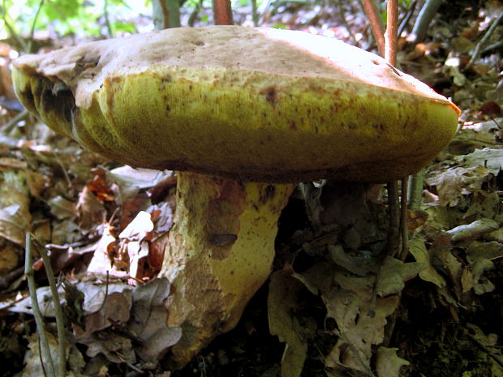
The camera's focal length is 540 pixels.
### Compared to 3.6 centimetres, is the mushroom stem @ (217, 253) wider? Yes or no?
Yes

### For real, which is bigger: the mushroom stem @ (217, 253) or the mushroom cap @ (240, 104)?
The mushroom cap

### Depth check: which is nearer the camera, the mushroom stem @ (217, 253) or the mushroom cap @ (240, 104)?
The mushroom cap

